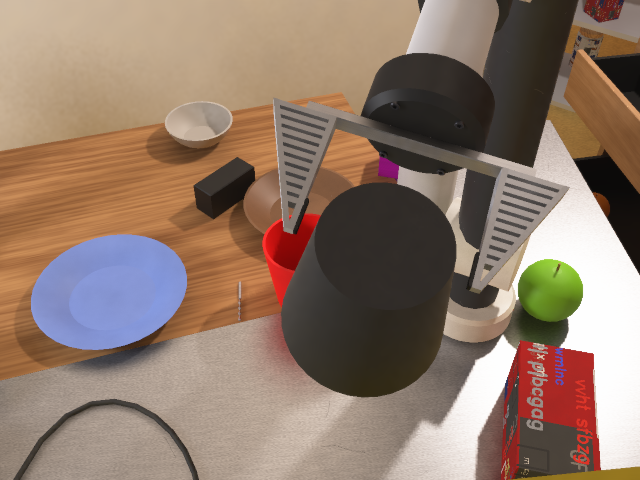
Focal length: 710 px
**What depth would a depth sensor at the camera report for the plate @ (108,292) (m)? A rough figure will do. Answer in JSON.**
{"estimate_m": 0.79}

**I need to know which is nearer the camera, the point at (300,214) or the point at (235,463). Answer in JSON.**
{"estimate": "point at (300,214)"}

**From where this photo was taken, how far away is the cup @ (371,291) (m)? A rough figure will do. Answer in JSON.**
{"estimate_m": 0.29}

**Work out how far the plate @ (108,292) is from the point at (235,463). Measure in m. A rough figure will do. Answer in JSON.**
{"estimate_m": 0.25}

